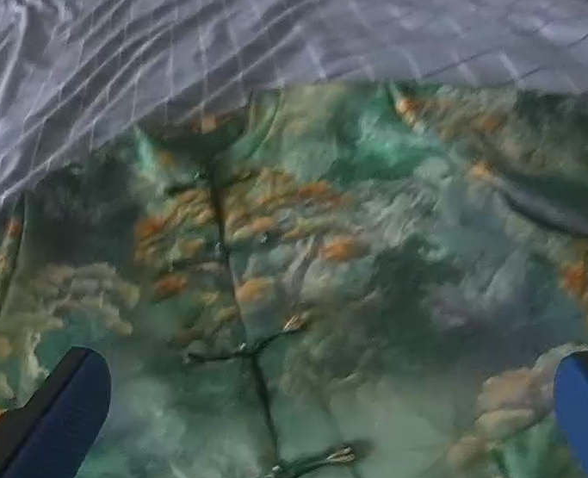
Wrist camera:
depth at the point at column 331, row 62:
25.1 inches
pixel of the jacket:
column 333, row 322
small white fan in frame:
nope
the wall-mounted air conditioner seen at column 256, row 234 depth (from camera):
no wall-mounted air conditioner visible
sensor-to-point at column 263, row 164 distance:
20.0 inches
